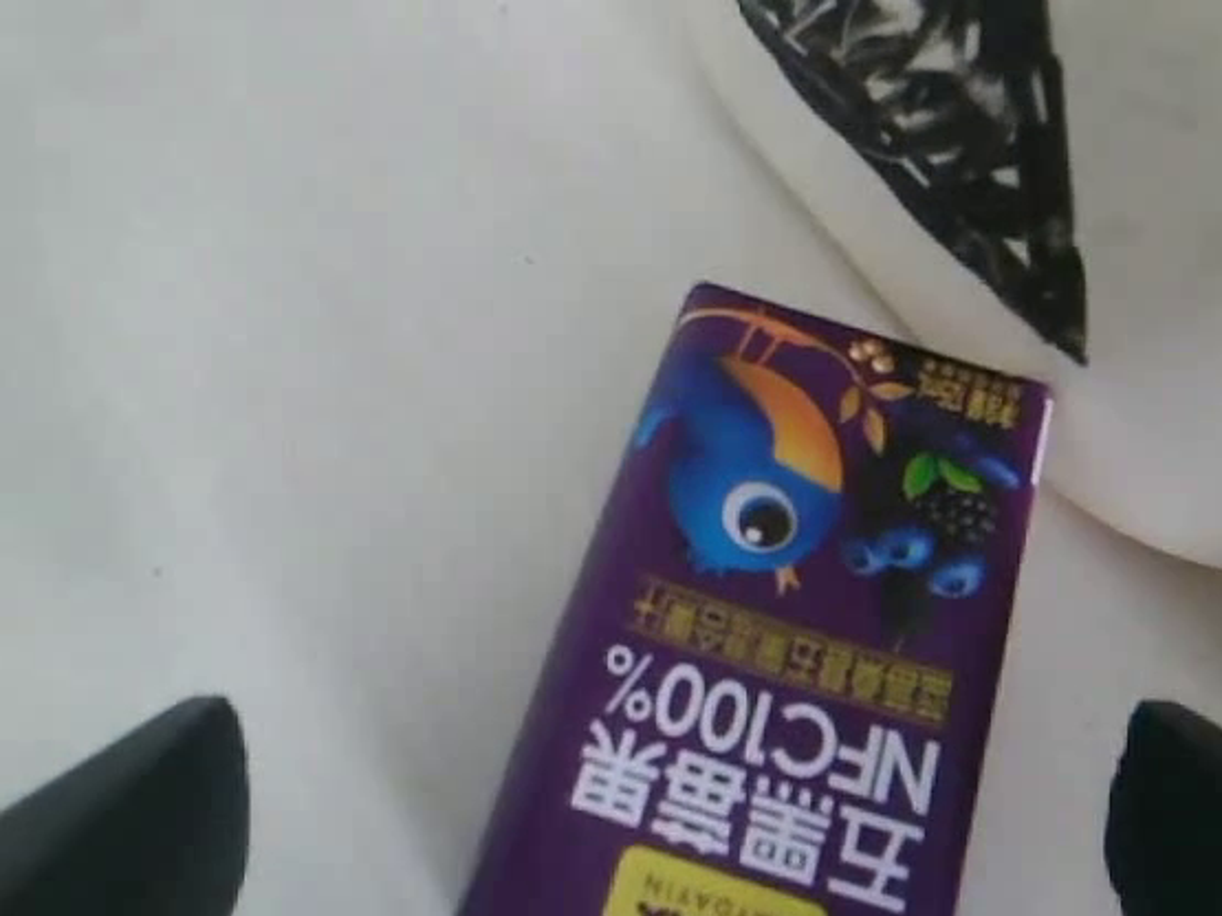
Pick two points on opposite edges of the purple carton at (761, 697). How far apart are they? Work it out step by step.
Actual size ≈ 4.8 cm
Endpoints: (557, 636), (980, 764)
Size in the image = √((980 − 557)² + (764 − 636)²) = 442 px
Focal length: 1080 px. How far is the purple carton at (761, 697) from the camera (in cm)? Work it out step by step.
Distance = focal length × actual size / size in the image = 1080 × 4.8 / 442 = 11.7 cm
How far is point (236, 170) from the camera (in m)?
0.18
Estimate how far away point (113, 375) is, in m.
0.16
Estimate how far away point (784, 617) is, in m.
0.12
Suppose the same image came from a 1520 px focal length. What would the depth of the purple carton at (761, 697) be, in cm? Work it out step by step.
Distance = focal length × actual size / size in the image = 1520 × 4.8 / 442 = 16.5 cm
